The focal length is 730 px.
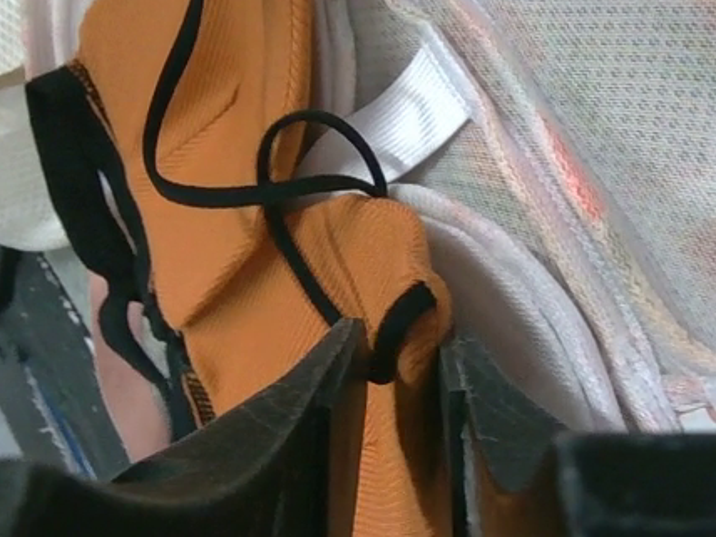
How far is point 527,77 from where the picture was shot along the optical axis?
0.16 m

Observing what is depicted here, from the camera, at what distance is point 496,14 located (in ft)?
0.55

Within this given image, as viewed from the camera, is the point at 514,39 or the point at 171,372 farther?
the point at 171,372

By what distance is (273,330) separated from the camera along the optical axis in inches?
7.81

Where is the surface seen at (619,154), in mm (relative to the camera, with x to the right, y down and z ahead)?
(58, -25, 155)

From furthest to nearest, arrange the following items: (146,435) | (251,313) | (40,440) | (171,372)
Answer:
(40,440)
(146,435)
(171,372)
(251,313)

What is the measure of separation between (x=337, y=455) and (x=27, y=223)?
309mm

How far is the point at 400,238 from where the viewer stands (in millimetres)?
156

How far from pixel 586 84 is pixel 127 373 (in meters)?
0.22

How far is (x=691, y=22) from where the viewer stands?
0.462 feet

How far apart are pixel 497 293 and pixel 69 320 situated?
284 millimetres

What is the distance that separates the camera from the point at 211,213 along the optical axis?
0.674 feet

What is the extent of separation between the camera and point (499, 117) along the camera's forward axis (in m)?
0.17

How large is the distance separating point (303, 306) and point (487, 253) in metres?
0.05

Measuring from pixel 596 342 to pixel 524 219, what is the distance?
0.03 meters

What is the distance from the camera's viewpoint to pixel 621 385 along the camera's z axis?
0.15 meters

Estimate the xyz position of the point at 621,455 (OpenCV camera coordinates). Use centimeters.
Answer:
(1.2, 0.9, 3.2)

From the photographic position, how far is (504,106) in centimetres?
16.5

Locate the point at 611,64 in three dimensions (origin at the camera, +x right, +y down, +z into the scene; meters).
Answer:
(0.056, -0.045, 0.153)

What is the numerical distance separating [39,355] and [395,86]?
0.31 metres

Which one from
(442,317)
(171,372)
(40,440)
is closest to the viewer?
(442,317)

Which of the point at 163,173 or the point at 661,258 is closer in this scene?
the point at 661,258

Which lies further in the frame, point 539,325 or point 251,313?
point 251,313
